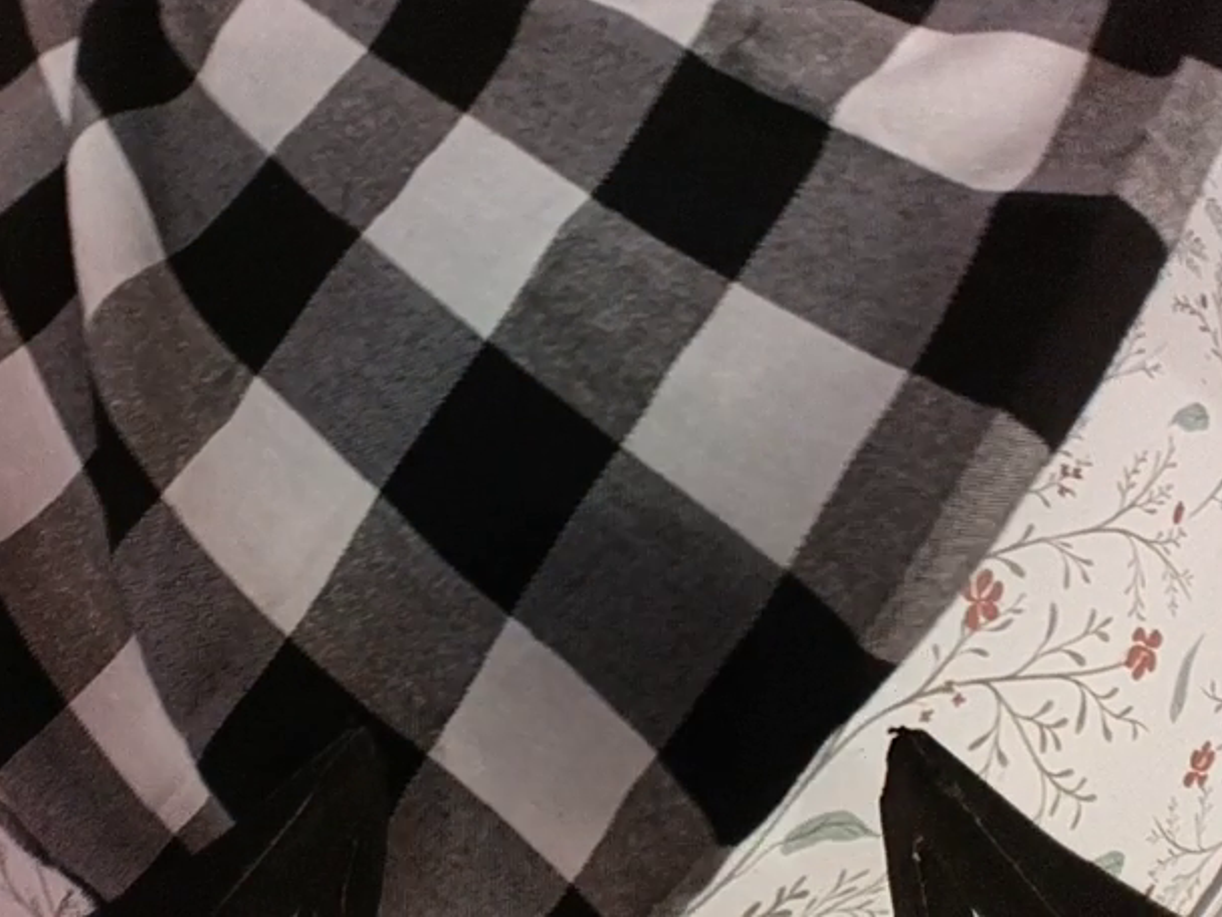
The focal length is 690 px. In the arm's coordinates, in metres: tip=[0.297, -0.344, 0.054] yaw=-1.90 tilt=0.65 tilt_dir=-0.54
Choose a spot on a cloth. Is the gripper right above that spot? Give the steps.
Cloth: pixel (539, 362)
Spot straight below the gripper: (603, 708)
Offset right in the picture ≈ -0.014 m
Offset up in the picture ≈ 0.075 m
Picture right, in the arm's axes = (cos(yaw), sin(yaw)) = (cos(-1.90), sin(-1.90)) = (-0.323, -0.946)
Picture up, in the arm's axes = (-sin(yaw), cos(yaw)) = (0.946, -0.323)
Move = offset right × picture right + offset up × picture up = -0.014 × (-0.323, -0.946) + 0.075 × (0.946, -0.323) = (0.075, -0.011) m
New position = tip + move = (0.297, -0.344) + (0.075, -0.011) = (0.372, -0.355) m
Distance to move = √(0.075² + (-0.011)²) = 0.076 m
Lined up (within 0.02 m)? 0.076 ≥ 0.02, so no
